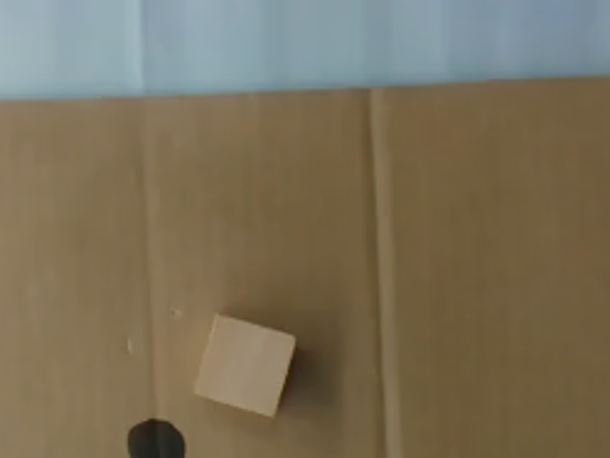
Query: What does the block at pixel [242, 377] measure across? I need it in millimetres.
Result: 31 millimetres
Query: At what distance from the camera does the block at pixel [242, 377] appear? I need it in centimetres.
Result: 39.1 centimetres
